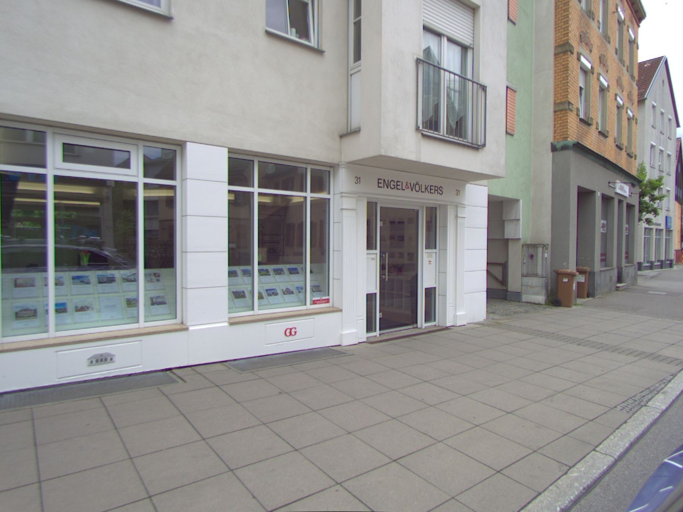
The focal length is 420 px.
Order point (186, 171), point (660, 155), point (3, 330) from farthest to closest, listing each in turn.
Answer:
point (660, 155), point (186, 171), point (3, 330)

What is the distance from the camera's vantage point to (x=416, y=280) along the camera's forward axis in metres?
7.99

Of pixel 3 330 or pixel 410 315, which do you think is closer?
pixel 3 330

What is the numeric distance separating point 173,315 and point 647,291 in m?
15.7

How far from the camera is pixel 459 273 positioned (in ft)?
26.2

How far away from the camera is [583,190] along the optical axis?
43.3ft

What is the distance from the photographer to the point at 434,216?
805cm

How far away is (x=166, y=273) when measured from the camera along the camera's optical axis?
5.43 meters

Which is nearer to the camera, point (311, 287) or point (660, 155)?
point (311, 287)

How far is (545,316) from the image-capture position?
354 inches

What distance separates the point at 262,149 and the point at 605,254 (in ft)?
45.8

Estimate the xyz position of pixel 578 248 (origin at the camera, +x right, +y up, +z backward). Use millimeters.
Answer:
(6370, 207, -11440)

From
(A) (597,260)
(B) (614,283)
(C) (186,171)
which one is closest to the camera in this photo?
(C) (186,171)

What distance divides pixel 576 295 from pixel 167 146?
10.6m

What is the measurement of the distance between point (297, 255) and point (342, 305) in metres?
4.50

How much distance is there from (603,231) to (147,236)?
44.4 feet

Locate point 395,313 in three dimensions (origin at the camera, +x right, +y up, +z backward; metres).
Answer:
(1.19, -1.22, -9.33)

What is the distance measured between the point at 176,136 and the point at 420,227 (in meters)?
5.93

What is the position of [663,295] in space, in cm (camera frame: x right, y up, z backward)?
(1037, -121, -1378)

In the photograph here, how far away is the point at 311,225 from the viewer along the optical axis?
6.09 meters

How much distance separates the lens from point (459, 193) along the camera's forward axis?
7.95m

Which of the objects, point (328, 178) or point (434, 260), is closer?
point (328, 178)

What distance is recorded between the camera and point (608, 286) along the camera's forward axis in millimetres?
14003
